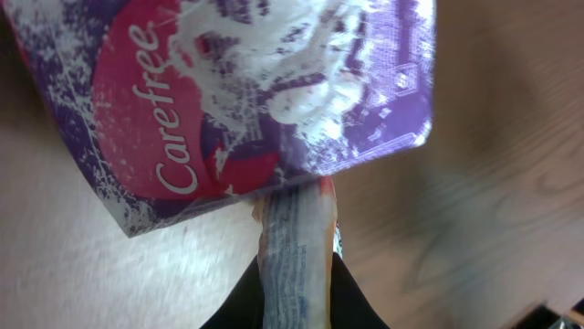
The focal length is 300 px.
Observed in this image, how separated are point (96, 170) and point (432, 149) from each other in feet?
0.637

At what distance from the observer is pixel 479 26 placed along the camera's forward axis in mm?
189

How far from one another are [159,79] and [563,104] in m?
0.334

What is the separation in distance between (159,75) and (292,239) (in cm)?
5.4

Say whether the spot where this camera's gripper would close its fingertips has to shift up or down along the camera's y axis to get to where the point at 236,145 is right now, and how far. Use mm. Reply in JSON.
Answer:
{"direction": "up", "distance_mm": 39}

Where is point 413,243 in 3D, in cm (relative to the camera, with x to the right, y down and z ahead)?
(9.2, 6.0, 22.6)

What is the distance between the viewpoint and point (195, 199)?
3.25 inches

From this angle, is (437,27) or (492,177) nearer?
(437,27)

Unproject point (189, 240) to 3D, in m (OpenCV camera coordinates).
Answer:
(-0.052, 0.038, 0.147)

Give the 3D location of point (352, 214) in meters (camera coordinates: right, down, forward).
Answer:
(0.037, 0.031, 0.189)

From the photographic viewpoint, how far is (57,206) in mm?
118

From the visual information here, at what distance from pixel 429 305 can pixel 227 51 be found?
10.99 inches

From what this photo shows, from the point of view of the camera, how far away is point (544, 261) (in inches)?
13.55

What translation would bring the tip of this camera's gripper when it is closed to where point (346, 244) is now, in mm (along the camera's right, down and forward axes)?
(35, 18, 100)

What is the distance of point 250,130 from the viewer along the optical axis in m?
0.077

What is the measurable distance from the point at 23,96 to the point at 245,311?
11.0cm

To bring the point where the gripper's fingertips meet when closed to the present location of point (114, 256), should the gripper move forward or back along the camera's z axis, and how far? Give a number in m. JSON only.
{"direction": "forward", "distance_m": 0.038}

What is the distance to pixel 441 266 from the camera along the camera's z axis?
252mm

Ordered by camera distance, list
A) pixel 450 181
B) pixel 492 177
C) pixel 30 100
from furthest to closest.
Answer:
pixel 492 177, pixel 450 181, pixel 30 100

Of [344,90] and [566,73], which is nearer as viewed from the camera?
[344,90]

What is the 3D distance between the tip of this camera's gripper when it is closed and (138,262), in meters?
0.086

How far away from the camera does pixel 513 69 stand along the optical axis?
0.217 metres

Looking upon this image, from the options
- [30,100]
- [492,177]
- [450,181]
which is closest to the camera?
[30,100]

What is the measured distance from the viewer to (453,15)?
0.580ft

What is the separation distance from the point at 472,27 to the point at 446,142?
7.4cm

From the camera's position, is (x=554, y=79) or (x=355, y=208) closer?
(x=355, y=208)

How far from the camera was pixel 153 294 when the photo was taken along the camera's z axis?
0.483ft
